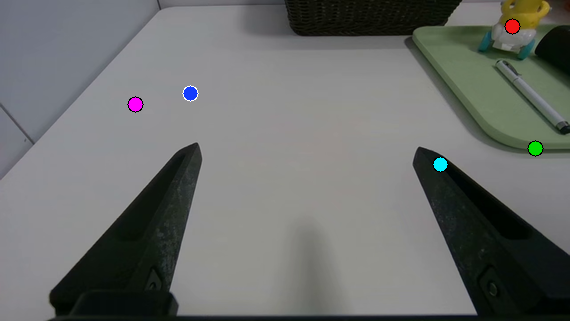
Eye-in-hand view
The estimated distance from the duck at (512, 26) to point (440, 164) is 15 inches.
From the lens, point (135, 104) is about 12 inches away.
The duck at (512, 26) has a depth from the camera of 14 inches.
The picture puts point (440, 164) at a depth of 4 inches.
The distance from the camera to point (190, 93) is 13 inches.
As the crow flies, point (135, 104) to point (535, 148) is 16 inches.
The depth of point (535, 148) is 10 inches.
